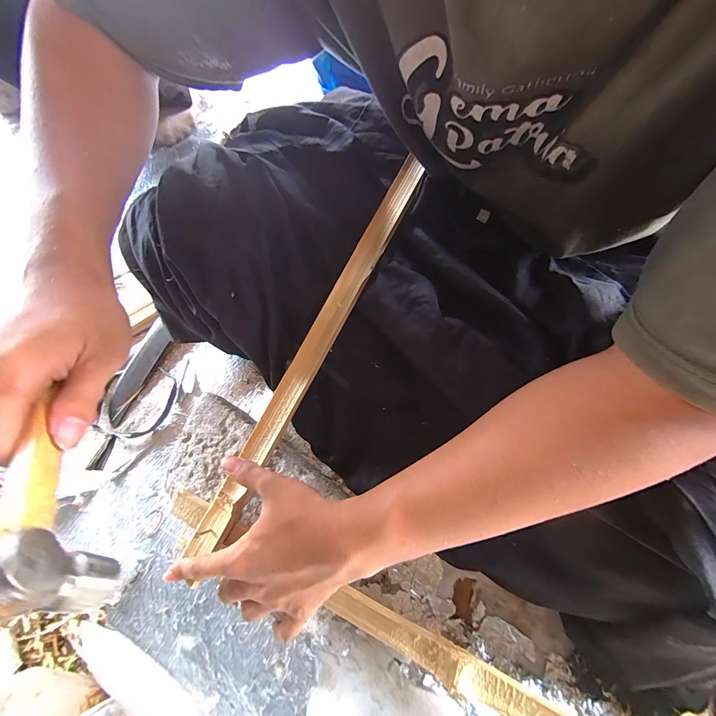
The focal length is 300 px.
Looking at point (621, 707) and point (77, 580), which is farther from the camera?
point (621, 707)

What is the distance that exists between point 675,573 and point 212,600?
1.364 feet

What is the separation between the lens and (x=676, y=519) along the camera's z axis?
0.18m

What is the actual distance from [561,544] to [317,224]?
0.37 meters

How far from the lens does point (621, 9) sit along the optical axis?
5.55 inches

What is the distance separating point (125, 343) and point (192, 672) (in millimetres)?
376

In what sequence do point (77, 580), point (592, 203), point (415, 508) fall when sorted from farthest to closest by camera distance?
point (592, 203) → point (415, 508) → point (77, 580)

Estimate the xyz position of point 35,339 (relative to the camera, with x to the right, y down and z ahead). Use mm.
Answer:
(-184, -11, 173)

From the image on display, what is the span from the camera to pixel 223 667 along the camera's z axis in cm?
32.4

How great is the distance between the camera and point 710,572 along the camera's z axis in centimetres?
16.1

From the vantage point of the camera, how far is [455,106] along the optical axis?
8.32 inches

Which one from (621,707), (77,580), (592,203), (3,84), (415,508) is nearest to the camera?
(77,580)

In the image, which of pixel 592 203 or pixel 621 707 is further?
pixel 621 707

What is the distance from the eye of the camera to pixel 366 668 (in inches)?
12.15

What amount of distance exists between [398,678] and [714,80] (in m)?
0.48

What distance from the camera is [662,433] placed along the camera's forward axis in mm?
158

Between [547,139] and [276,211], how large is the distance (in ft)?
0.75

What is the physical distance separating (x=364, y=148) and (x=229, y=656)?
22.27 inches

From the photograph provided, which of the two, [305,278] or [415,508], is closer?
[415,508]

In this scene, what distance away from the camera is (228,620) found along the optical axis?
0.34 metres

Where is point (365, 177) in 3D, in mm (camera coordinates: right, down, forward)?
(8, -195, 327)

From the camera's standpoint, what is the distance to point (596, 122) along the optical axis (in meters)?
0.17

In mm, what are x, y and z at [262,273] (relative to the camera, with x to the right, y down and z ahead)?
(-89, -80, 284)
